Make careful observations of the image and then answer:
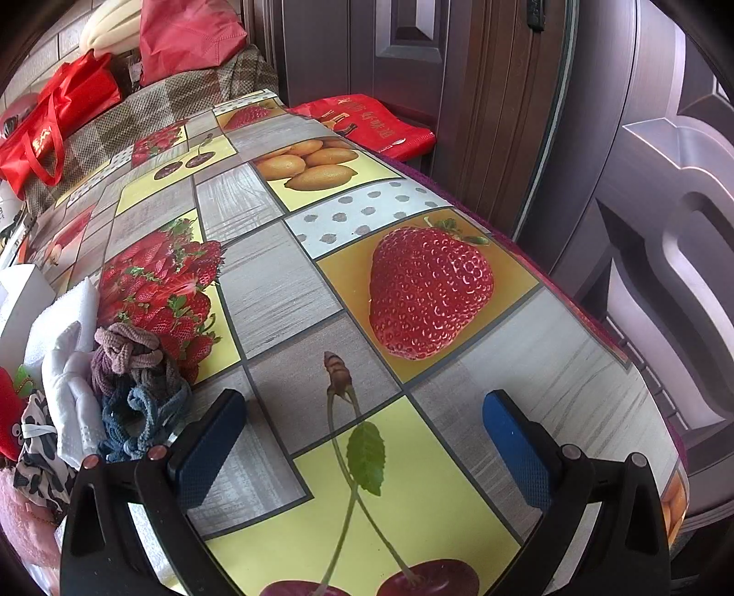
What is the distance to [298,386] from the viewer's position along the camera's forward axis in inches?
4.50

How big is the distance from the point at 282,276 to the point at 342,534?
0.126 m

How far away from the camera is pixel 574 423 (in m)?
0.095

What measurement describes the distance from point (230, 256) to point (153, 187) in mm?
200

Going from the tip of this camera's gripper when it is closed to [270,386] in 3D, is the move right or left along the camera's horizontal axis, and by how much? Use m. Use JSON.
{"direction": "left", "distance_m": 0.041}

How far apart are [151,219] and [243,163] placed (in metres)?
0.105

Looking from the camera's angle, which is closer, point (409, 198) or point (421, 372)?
point (421, 372)

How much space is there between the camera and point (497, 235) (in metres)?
0.170

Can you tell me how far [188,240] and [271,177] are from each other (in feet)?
0.283

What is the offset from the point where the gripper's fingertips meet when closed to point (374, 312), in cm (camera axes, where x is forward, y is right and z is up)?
(0.3, 0.3, 3.6)

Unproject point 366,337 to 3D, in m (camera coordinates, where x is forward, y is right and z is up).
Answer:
(0.125, 0.001, -0.012)

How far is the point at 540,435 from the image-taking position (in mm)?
70

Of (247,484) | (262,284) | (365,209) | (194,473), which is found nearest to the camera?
(194,473)

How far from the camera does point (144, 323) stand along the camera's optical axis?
0.132 meters

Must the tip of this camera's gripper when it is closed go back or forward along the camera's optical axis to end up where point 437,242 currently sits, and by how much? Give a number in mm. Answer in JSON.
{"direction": "forward", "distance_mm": 26}

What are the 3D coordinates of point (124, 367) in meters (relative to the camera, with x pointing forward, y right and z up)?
(0.086, -0.101, -0.024)

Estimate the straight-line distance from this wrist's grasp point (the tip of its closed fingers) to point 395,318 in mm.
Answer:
36

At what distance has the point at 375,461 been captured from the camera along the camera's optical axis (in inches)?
3.81

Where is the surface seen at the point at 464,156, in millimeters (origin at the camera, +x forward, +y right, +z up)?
(300, 125, 192)

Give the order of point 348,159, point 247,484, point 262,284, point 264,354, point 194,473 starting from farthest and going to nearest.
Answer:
point 348,159 > point 262,284 > point 264,354 > point 247,484 > point 194,473

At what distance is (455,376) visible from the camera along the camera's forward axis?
0.113 metres

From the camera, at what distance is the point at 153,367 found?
0.097 m

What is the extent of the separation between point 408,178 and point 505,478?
21.4 centimetres

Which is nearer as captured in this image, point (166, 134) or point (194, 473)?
point (194, 473)

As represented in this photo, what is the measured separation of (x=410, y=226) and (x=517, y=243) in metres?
0.240

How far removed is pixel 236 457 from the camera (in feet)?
0.317

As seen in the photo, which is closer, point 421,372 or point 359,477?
point 359,477
